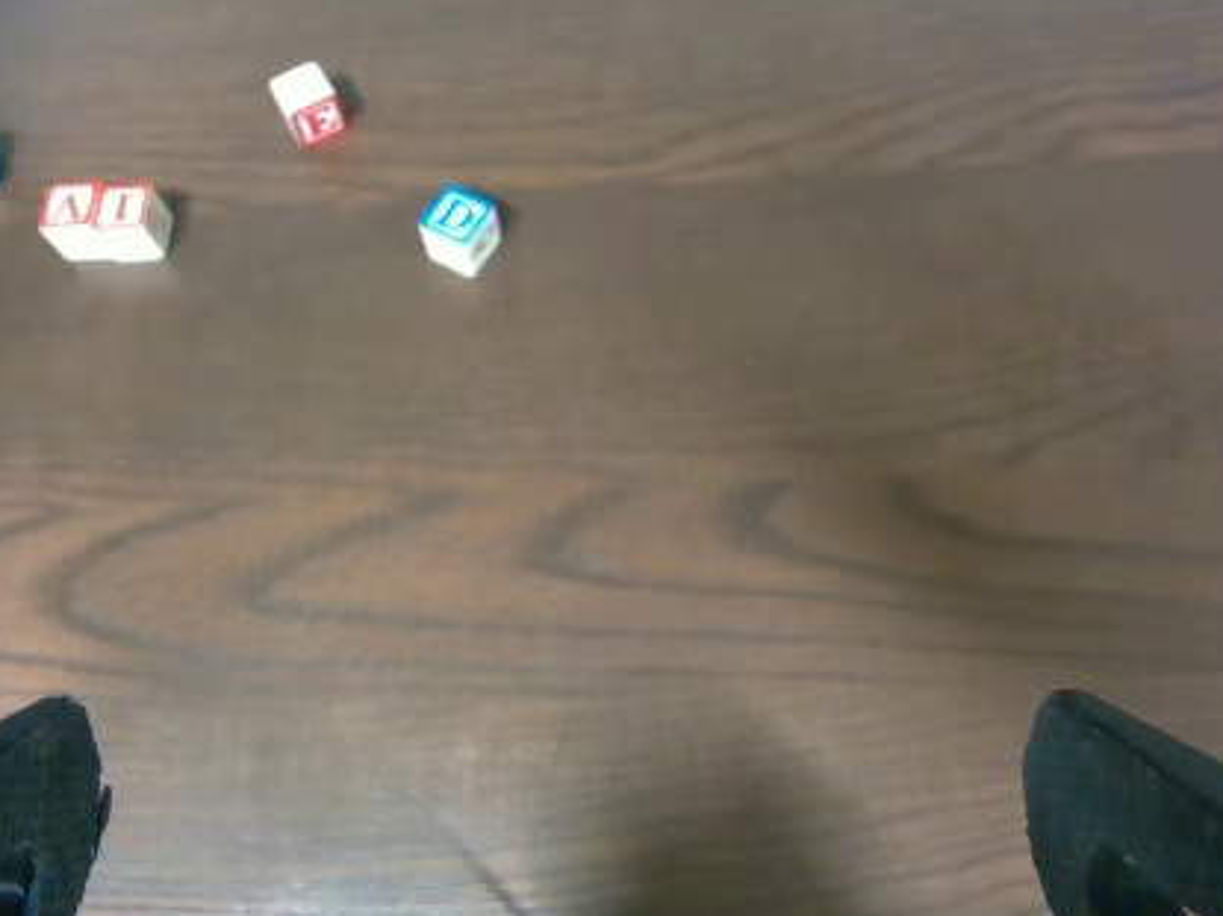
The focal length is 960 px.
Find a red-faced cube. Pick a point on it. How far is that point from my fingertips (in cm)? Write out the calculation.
Where the fingertips would meet: pixel (546, 770), depth ≈ 9.5 cm
Red-faced cube: pixel (299, 86), depth ≈ 54.1 cm
Forward = object depth − fingertip depth = 54.1 − 9.5 = 44.6 cm
Right of the fingertips ≈ -14.1 cm
Down from the fingertips ≈ -22.4 cm
Distance = √(forward² + right² + down²) = √(44.6² + (-14.1)² + (-22.4)²) = 51.9 cm
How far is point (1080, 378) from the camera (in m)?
0.461
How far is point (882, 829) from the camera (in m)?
0.386
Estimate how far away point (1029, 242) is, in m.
0.494
